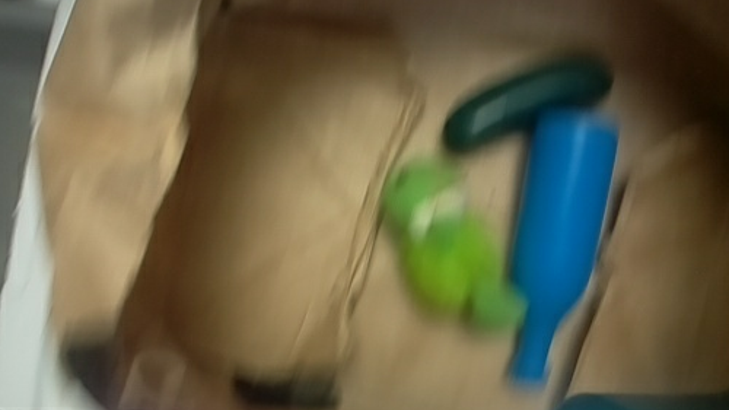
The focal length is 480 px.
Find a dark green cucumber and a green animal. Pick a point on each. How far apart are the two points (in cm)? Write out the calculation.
Dark green cucumber: pixel (522, 101), depth ≈ 19.1 cm
Green animal: pixel (449, 247), depth ≈ 18.1 cm
Difference across the image ≈ 6.7 cm
Depth difference = 19.1 - 18.1 = 1.0 cm
Straight-line distance = √(difference across the image² + depth difference²) = √(6.7² + 1.0²) = 6.8 cm
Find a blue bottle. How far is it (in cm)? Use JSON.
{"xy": [559, 231], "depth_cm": 18.4}
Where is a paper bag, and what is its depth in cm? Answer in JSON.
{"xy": [267, 210], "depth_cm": 21.5}
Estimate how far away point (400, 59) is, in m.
0.206
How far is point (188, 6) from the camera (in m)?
0.115
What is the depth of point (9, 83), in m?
0.241
